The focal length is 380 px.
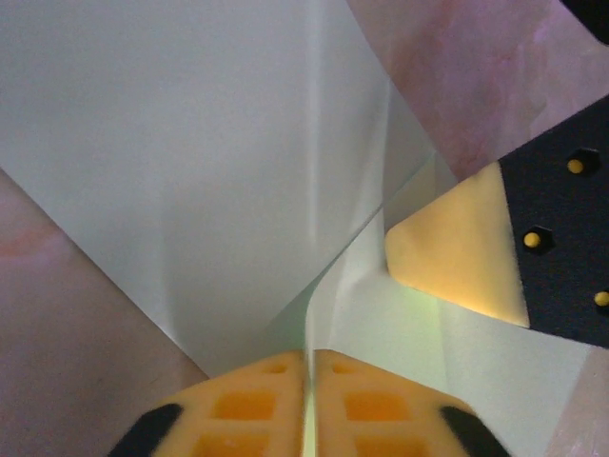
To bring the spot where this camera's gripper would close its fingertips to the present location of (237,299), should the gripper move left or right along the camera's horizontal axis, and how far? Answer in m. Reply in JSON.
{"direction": "left", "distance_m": 0.017}

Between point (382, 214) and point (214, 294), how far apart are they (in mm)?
55

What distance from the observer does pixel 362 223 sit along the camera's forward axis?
110mm

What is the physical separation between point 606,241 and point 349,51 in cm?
8.3

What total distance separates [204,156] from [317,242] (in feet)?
0.121

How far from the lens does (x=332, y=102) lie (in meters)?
0.109

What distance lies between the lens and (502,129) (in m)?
0.146

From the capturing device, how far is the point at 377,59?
11.8cm

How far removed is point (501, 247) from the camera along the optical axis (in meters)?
0.079

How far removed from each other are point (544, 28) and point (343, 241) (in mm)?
149

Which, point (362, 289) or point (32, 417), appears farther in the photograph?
point (362, 289)

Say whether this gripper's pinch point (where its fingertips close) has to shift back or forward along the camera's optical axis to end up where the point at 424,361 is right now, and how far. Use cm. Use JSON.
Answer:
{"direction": "forward", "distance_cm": 2.1}

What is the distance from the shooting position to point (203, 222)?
0.289 ft

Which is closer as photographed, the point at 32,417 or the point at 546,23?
the point at 32,417

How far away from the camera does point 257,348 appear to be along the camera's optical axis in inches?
3.59

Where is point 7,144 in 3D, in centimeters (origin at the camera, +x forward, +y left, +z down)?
(7.2, 5.8, -1.6)

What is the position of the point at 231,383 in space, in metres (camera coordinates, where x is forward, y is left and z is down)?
(0.073, 0.014, 0.030)

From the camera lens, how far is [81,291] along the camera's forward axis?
0.075 m

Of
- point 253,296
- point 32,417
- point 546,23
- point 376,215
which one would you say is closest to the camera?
point 32,417

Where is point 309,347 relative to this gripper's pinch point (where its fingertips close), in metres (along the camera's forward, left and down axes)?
(0.003, 0.000, 0.002)

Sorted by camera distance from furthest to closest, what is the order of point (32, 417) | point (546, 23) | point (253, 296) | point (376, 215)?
1. point (546, 23)
2. point (376, 215)
3. point (253, 296)
4. point (32, 417)

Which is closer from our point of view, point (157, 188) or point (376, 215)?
point (157, 188)

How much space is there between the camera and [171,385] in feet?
0.268

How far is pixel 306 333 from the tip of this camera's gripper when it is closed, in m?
0.004

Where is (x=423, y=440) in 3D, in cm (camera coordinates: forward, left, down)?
(5.7, -1.8, 3.3)

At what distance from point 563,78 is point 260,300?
17.5 cm

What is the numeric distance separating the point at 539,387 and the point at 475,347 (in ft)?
0.131
